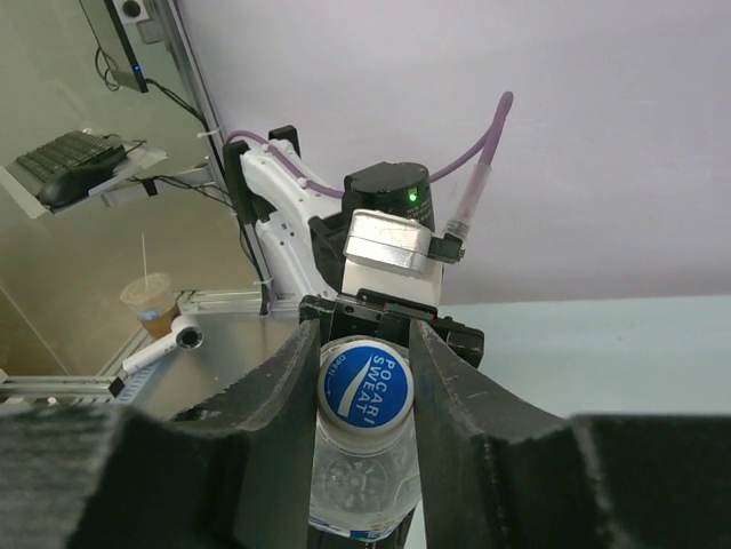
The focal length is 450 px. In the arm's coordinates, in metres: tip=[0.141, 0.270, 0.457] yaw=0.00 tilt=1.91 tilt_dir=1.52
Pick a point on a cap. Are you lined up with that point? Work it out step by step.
Cap: at (367, 380)
Spot straight below the gripper: below the picture
Error right in the picture ≈ -0.001 m
Error up in the picture ≈ -0.019 m, ignoring height (the point only appears above the landing spot because of the viewpoint)
Picture right, in the arm's axes = (cos(yaw), sin(yaw)) = (cos(0.00), sin(0.00)) = (1.000, 0.000)
Picture up, in the arm's axes = (-sin(yaw), cos(yaw)) = (0.000, 1.000)
Move = error right × picture right + error up × picture up = -0.001 × (1.000, 0.000) + (-0.019) × (0.000, 1.000) = (-0.001, -0.019) m
New position = tip + move = (0.141, 0.270) + (-0.001, -0.019) = (0.140, 0.251) m
Length of the move = √((-0.001)² + (-0.019)²) = 0.019 m
Lined up (within 0.02 m)? 0.019 < 0.02, so yes
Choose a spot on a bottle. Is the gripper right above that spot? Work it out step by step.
Bottle: at (367, 486)
Spot straight below the gripper: below the picture
Error right in the picture ≈ -0.007 m
Error up in the picture ≈ -0.024 m, ignoring height (the point only appears above the landing spot because of the viewpoint)
Picture right, in the arm's axes = (cos(yaw), sin(yaw)) = (cos(0.00), sin(0.00)) = (1.000, 0.000)
Picture up, in the arm's axes = (-sin(yaw), cos(yaw)) = (0.000, 1.000)
Move = error right × picture right + error up × picture up = -0.007 × (1.000, 0.000) + (-0.024) × (0.000, 1.000) = (-0.007, -0.024) m
New position = tip + move = (0.141, 0.270) + (-0.007, -0.024) = (0.134, 0.246) m
Length of the move = √((-0.007)² + (-0.024)²) = 0.025 m
Lined up (within 0.02 m)? 0.025 ≥ 0.02, so no
